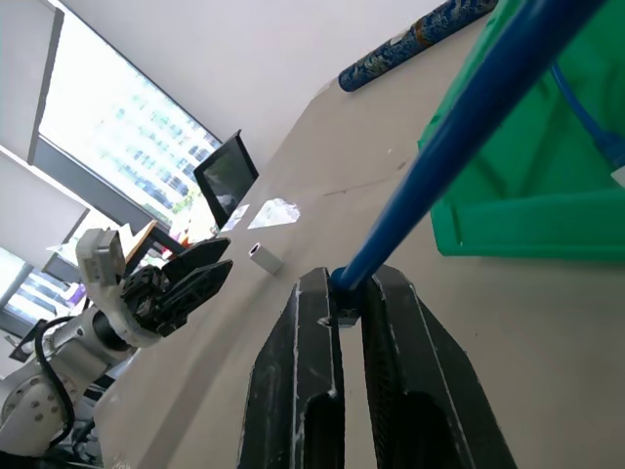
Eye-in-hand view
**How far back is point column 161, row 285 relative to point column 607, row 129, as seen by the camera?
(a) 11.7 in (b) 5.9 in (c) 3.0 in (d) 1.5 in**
(b)

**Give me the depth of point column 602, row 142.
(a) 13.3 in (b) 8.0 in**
(b)

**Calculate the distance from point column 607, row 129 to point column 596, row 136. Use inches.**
0.3 in

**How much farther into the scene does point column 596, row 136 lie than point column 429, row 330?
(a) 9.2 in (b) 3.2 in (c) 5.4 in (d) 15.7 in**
(c)

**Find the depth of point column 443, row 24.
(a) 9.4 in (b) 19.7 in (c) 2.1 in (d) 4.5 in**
(b)

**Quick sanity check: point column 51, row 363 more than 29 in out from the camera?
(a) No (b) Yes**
(a)

